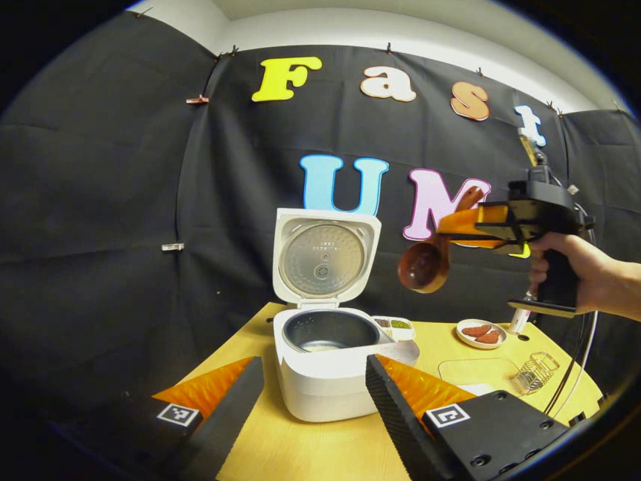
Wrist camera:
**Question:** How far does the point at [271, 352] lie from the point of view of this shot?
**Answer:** 56.1 centimetres

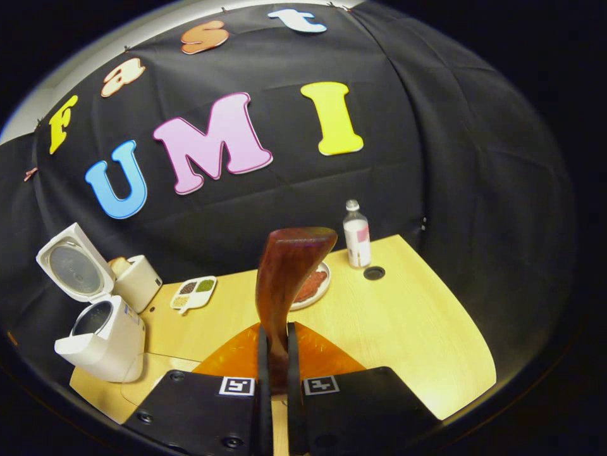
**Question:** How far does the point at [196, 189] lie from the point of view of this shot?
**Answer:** 60.9 centimetres

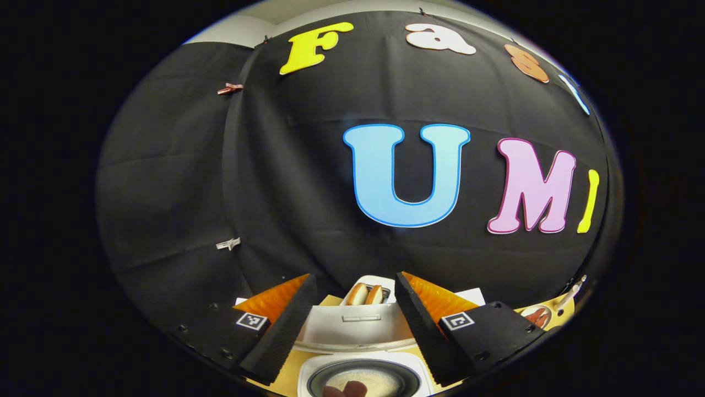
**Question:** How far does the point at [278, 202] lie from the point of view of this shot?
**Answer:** 57.2 centimetres

